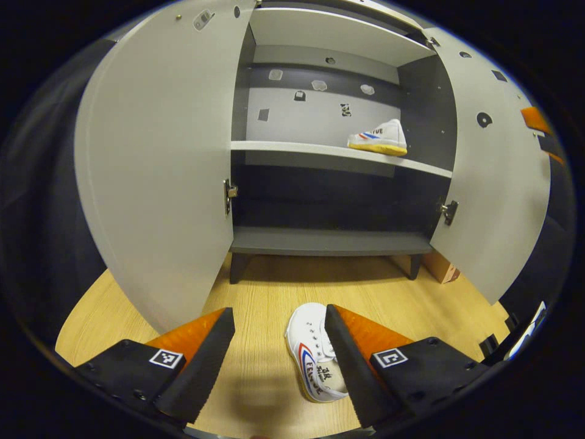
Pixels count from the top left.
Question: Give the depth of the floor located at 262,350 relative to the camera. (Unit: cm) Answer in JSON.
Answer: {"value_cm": 24.6}

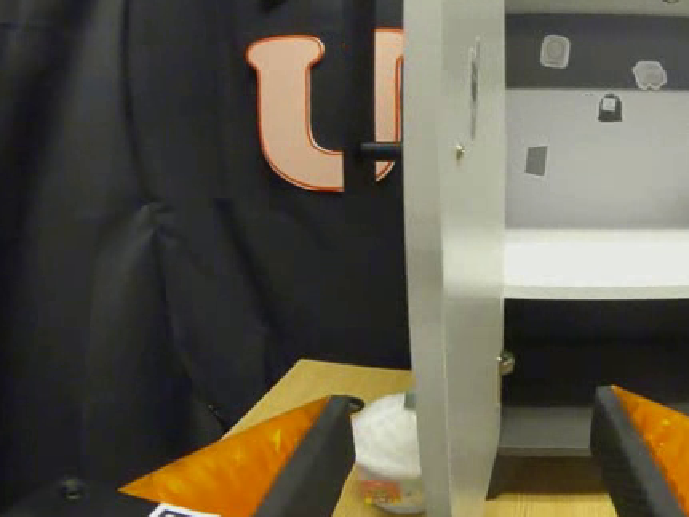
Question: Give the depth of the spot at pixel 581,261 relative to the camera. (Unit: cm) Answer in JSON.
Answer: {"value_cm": 44.3}

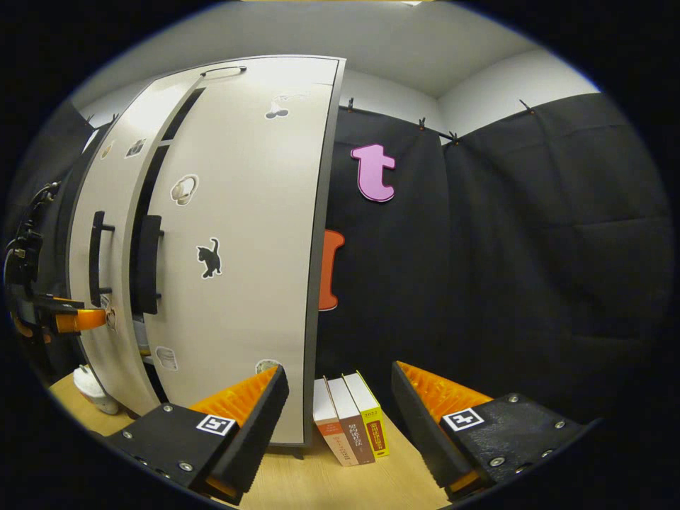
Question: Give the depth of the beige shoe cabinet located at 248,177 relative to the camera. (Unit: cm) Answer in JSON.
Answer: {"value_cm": 28.3}

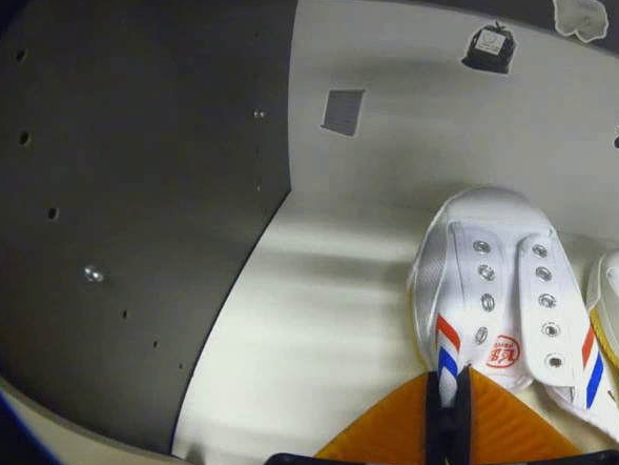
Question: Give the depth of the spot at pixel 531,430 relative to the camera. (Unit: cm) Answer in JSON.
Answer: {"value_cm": 6.4}

